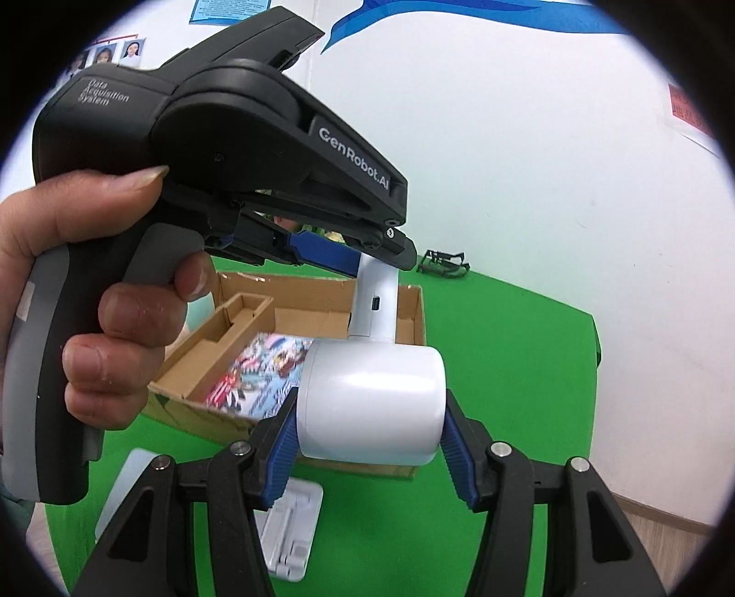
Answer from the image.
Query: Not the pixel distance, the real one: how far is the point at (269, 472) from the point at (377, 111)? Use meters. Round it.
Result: From the point at (269, 472) to the point at (377, 111) it is 1.22 meters.
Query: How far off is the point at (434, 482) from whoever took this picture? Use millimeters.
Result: From the viewpoint of this photo, the point at (434, 482) is 276 millimeters away.
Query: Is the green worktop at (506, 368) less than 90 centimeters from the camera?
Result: yes
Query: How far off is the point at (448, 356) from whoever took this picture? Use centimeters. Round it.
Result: The depth of the point at (448, 356) is 50 centimeters.
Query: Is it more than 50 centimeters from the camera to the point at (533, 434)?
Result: no
